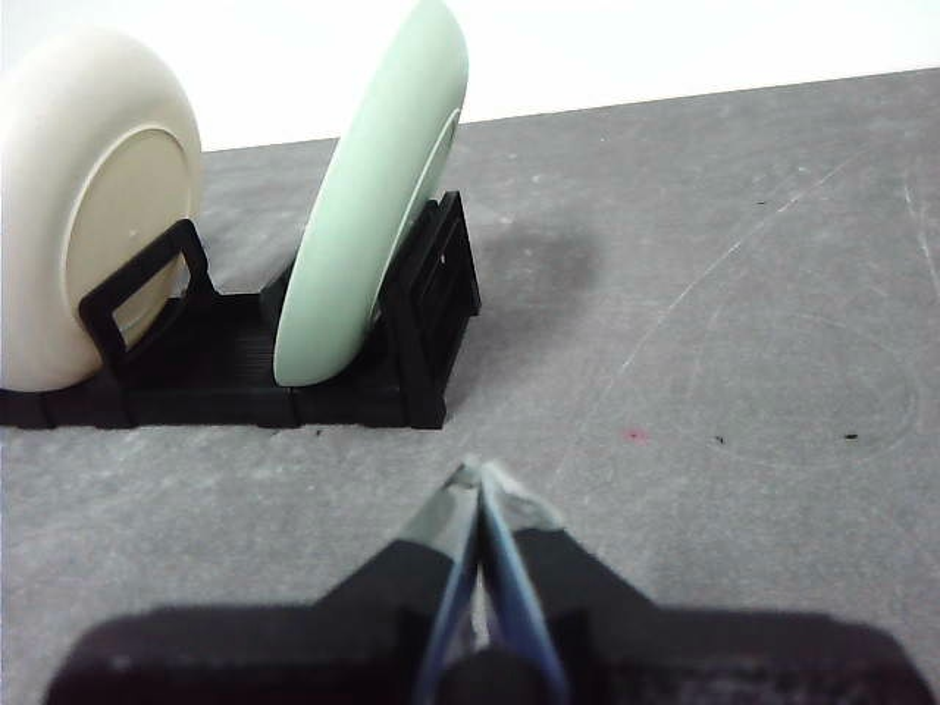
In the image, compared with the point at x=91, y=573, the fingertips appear higher.
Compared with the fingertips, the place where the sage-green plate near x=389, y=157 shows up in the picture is higher.
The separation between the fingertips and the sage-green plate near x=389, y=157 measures 6.0in.
